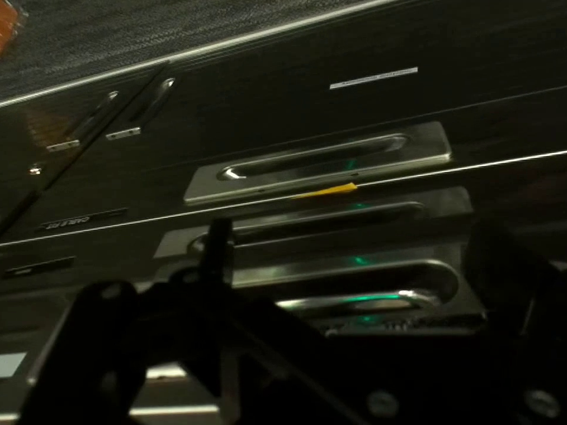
depth of the point at 368,324 = 18.1cm
farther of the point at 306,377 and the point at 536,314 = the point at 536,314
the point at 234,347 observed depth = 9.3cm
the point at 492,234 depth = 14.7cm
how much farther the point at 478,273 is than the point at 409,336 = 6.0cm
Distance (the point at 492,234, the point at 368,324) = 6.2cm
